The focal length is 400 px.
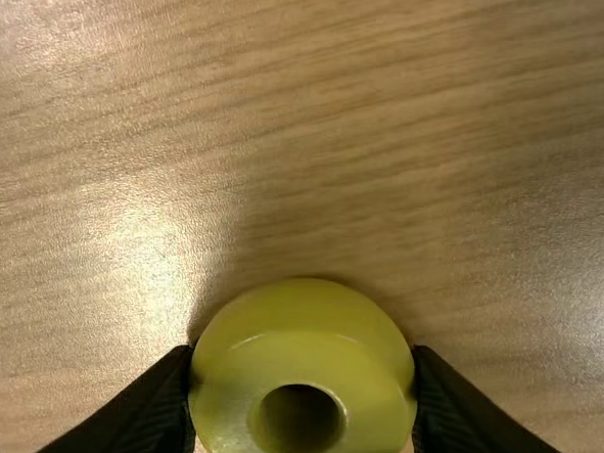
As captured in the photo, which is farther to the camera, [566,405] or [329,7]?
[566,405]

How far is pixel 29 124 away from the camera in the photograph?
83 mm

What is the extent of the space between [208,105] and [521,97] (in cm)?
6.3

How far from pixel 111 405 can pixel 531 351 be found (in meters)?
0.093

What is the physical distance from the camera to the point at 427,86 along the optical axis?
78 millimetres

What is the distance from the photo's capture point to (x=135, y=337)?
0.098 meters

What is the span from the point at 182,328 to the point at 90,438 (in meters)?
0.041

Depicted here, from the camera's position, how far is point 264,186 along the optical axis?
0.279 feet

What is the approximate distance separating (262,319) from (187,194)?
0.031m

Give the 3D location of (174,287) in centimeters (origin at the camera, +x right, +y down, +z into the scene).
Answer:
(-3.0, 1.4, 9.3)

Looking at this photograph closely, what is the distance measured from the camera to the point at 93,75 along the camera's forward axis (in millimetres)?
79

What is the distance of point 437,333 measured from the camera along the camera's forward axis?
95mm

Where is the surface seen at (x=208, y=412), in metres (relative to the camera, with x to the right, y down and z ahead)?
(-0.019, 0.038, 0.081)

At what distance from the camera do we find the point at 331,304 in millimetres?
82

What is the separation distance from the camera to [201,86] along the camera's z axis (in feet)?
0.260

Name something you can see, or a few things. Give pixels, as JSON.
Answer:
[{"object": "yellow ring", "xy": [306, 355]}]
